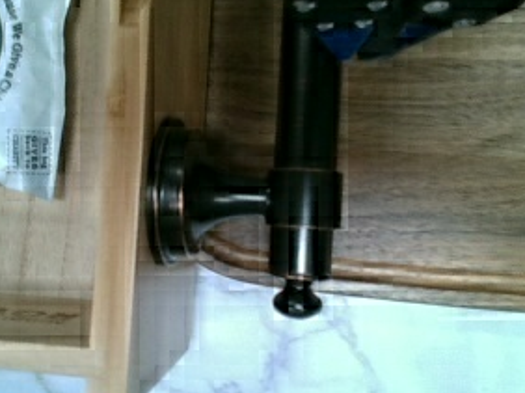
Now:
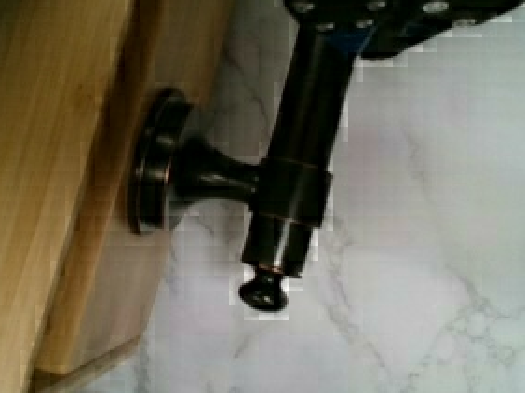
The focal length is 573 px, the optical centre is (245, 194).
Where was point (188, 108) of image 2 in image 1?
moved
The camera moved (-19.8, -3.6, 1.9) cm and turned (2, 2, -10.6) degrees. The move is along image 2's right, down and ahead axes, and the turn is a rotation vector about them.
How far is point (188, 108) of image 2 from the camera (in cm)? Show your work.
Same point in image 1: it moved, so can't triangulate
Depth ≈ 18.6 cm
